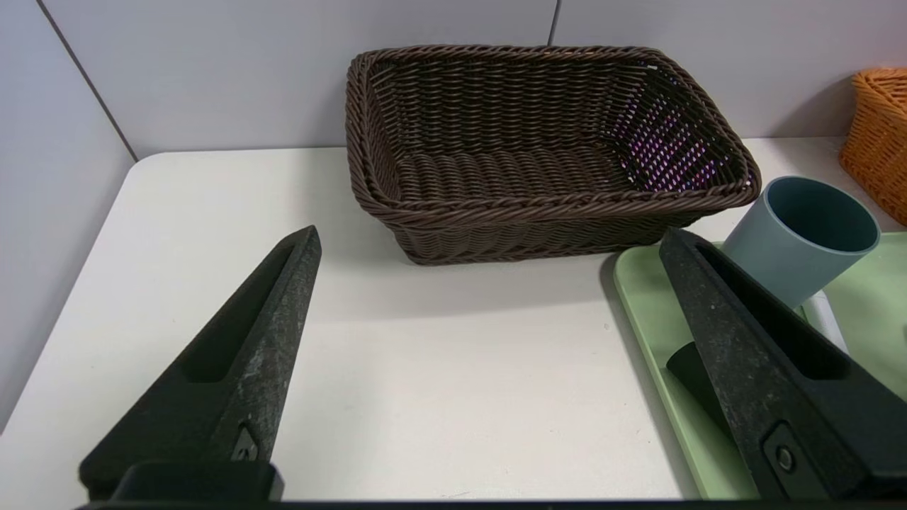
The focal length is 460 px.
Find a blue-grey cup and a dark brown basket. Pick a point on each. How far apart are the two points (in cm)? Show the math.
Blue-grey cup: pixel (817, 213), depth ≈ 32.5 cm
Dark brown basket: pixel (546, 151), depth ≈ 47.0 cm
Offset in the image plane ≈ 18.1 cm
Depth offset = 47.0 - 32.5 = 14.5 cm
Total distance = √(offset in the image plane² + depth offset²) = √(18.1² + 14.5²) = 23.2 cm
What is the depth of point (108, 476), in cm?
5.8
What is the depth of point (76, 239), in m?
0.371
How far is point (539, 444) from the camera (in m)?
0.297
